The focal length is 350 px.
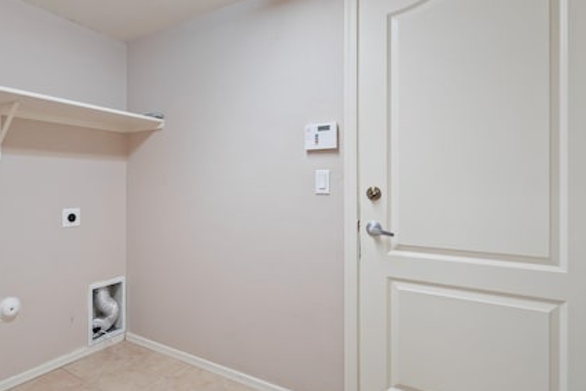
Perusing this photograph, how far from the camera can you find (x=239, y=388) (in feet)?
6.73

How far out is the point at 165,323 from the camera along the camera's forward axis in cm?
238

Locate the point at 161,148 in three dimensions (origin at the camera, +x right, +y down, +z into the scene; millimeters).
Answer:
(-963, -339, 2359)

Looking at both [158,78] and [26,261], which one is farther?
[158,78]

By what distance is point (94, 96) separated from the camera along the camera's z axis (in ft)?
7.47

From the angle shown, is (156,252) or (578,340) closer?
(578,340)

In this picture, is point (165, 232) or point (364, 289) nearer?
point (364, 289)

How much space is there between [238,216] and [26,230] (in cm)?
129

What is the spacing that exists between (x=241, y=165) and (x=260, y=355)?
1.12 m

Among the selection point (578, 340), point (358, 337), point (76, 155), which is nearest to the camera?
point (578, 340)

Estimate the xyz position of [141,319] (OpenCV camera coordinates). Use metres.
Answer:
(-1.14, 0.93, 2.47)

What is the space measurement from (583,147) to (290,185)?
1.16 m

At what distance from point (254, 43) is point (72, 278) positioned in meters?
1.93

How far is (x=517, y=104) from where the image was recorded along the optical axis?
1514 millimetres

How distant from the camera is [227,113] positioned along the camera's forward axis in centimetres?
211

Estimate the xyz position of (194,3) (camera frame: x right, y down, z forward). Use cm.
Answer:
(-62, -118, 201)

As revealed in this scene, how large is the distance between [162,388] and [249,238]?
3.32ft

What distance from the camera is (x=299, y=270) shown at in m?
1.93

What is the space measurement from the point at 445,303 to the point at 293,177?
0.90 metres

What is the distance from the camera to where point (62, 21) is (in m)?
2.04

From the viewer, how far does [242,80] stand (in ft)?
6.74

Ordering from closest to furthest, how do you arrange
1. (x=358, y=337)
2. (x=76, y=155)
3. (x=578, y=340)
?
(x=578, y=340)
(x=358, y=337)
(x=76, y=155)

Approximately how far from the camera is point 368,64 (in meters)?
1.72
